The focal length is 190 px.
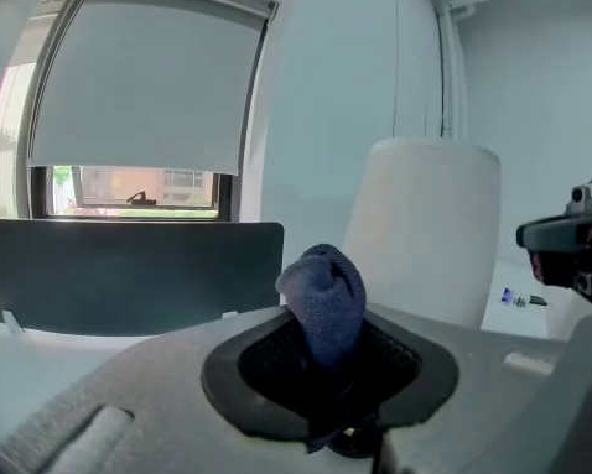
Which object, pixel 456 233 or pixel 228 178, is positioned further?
pixel 228 178

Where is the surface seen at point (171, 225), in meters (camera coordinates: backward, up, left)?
(-0.307, 0.014, 0.217)

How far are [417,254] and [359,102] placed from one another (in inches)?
24.47

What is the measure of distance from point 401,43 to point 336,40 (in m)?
0.462

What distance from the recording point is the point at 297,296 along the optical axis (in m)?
0.087

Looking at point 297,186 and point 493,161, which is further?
point 297,186

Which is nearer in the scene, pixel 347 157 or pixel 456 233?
pixel 456 233

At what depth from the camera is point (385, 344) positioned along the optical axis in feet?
0.244

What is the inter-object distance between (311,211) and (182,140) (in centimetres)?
44.2

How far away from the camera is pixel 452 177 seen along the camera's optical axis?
0.277 ft

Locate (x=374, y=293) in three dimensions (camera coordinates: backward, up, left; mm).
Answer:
(-122, -41, -54)

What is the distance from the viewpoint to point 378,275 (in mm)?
120

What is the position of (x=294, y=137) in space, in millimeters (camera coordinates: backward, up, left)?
(-436, 250, 11)

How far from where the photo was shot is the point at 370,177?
0.417 feet

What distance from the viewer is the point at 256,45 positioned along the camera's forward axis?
1.508 feet

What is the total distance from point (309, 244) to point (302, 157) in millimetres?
249

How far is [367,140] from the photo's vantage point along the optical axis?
0.557m

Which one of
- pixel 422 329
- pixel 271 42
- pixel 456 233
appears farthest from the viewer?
pixel 271 42

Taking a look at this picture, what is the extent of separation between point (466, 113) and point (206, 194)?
1565 millimetres

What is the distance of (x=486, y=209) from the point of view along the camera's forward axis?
0.083 m

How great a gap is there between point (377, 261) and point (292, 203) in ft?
1.275

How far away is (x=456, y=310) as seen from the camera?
0.307 ft

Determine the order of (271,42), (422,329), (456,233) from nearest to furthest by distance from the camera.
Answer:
(422,329) < (456,233) < (271,42)
